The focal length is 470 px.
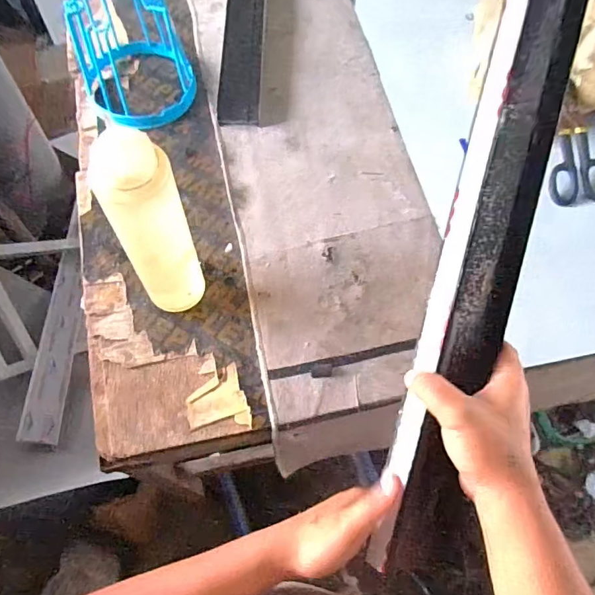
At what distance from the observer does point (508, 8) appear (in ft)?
1.406

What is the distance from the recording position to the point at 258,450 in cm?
79.8

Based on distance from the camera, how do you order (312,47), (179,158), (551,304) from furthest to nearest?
(312,47)
(179,158)
(551,304)

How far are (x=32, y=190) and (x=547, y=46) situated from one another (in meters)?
1.510

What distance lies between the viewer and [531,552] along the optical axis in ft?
1.012

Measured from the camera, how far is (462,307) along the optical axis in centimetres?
40.2

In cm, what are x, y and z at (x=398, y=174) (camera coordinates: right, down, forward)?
(15.9, -18.8, 78.4)

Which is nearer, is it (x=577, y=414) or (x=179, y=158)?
(x=179, y=158)

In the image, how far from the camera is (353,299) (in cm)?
67.1

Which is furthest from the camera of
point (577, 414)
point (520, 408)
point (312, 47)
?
point (577, 414)

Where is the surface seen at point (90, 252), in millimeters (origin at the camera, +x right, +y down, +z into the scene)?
(-312, -63, 711)

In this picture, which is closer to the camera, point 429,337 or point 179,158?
point 429,337

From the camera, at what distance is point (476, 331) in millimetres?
401

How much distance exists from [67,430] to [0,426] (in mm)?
163

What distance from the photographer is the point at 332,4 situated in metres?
0.972

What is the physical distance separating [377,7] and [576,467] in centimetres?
127.8

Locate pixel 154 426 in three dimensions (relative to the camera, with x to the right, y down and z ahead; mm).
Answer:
(-184, 168, 577)

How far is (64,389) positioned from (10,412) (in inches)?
5.01

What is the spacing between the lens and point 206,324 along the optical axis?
2.124 ft

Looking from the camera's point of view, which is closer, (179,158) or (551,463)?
(179,158)

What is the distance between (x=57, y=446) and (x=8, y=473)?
6.50 inches

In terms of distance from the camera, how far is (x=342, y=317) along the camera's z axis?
657mm

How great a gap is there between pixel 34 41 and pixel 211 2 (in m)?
1.829
